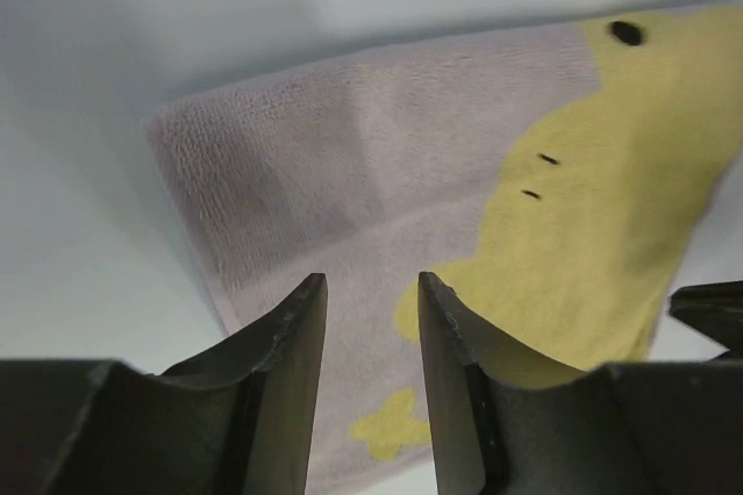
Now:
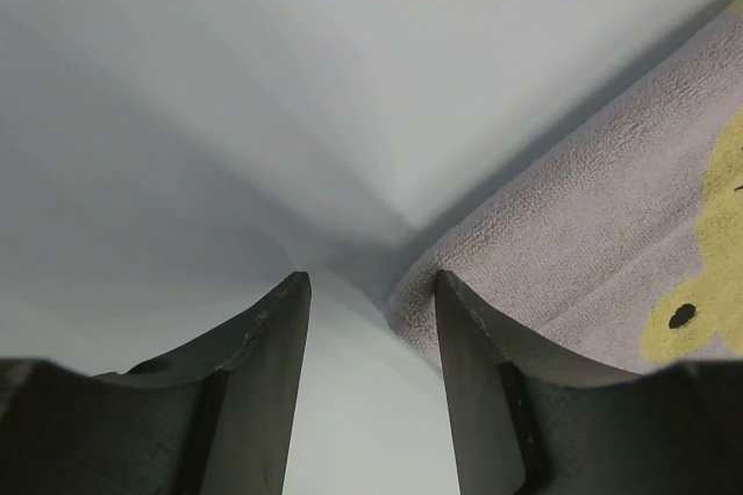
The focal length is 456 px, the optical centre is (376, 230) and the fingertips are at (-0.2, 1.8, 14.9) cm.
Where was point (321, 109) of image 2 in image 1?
out of view
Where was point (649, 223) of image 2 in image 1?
[446, 180]
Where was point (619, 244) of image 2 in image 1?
[415, 186]
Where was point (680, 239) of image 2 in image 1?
[467, 214]
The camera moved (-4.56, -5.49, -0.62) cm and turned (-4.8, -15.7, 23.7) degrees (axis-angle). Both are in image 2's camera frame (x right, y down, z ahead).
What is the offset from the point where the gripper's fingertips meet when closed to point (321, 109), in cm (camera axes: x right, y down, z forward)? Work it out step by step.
Match in image 1: out of view, so can't triangulate
Depth by eye ~ 13.2 cm
Right of the camera = (x - centre x) * depth / focal length = (321 - 376) * 13.2 / 456 = -1.6 cm
Down from the camera = (y - centre y) * depth / focal length = (109 - 230) * 13.2 / 456 = -3.5 cm
Offset = (right, down, depth) - fingertips = (-1.6, -3.5, 13.2) - (-0.2, 1.8, 14.9) = (-1.4, -5.3, -1.7) cm
Is that point where the fingertips would close? no
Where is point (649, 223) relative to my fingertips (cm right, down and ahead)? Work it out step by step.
Match in image 1: (446, 180)
Lens distortion: small
Without the rotation = (446, 180) rotated by (4.8, 15.7, -23.7) degrees = (544, 83)
Disparity in y = 83 - 223 = -140 px
Pixels from centre = 83 - 230 = -147 px
Depth = (focal length * move down - pixels from centre * move ahead) / disparity = (456 * (-5.49) - (-147) * (-0.62)) / (-140) = (-2503.44 - 91.14) / (-140) = -2594.58 / (-140) = 18.5 cm
Right of the camera = (x - centre x) * depth / focal length = (649 - 376) * 18.5 / 456 = 11.1 cm
Down from the camera = (y - centre y) * depth / focal length = (223 - 230) * 18.5 / 456 = -0.3 cm
Offset = (right, down, depth) - fingertips = (11.1, -0.3, 18.5) - (-0.2, 1.8, 14.9) = (11.3, -2.1, 3.6) cm
Is that point where the fingertips would close? no
